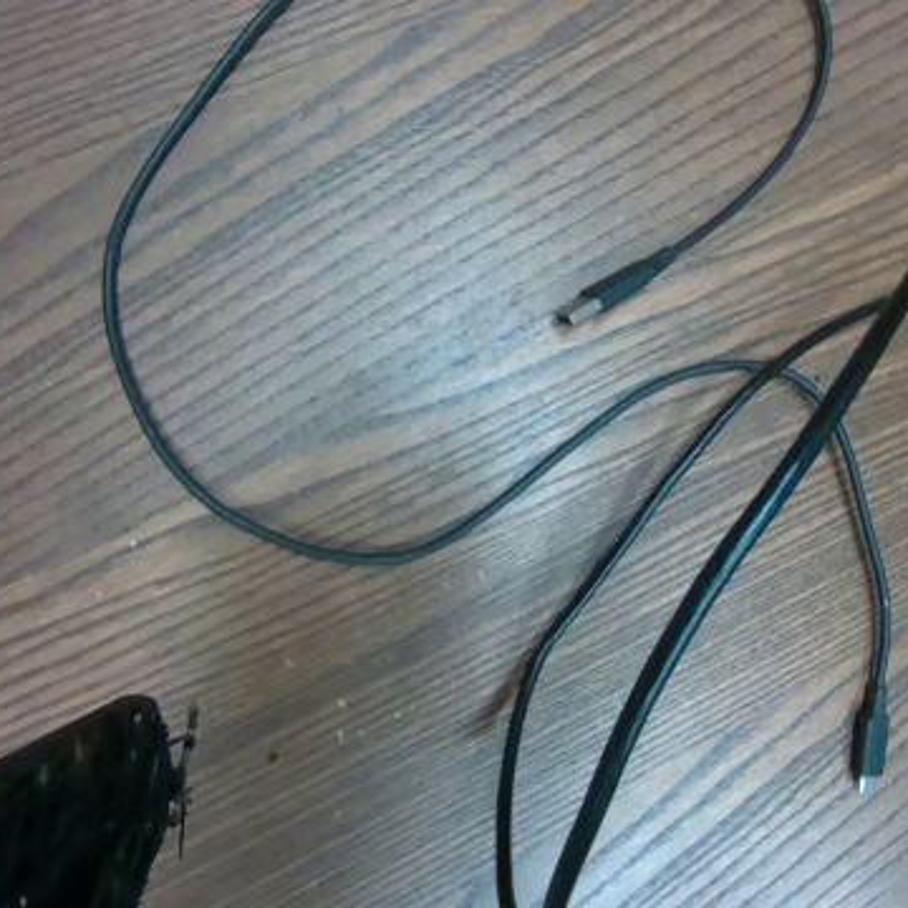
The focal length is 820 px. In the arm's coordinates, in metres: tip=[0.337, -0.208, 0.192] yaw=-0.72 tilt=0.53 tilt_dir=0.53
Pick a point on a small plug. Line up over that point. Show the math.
Small plug: at (871, 722)
Going straight down, the gripper lands at: (469, 576)
Offset right in the image ≈ 0.152 m
Offset up in the image ≈ -0.057 m
Image right, in the arm's axes = (cos(yaw), sin(yaw)) = (cos(-0.72), sin(-0.72)) = (0.752, -0.659)
Image up, in the arm's axes = (-sin(yaw), cos(yaw)) = (0.659, 0.752)
Move = offset right × image right + offset up × image up = 0.152 × (0.752, -0.659) + (-0.057) × (0.659, 0.752) = (0.077, -0.143) m
Goal = tip + move = (0.337, -0.208) + (0.077, -0.143) = (0.414, -0.351) m
Distance to move = √(0.077² + (-0.143)²) = 0.162 m
Lined up to begin with (within 0.02 m)? 0.162 ≥ 0.02, so no
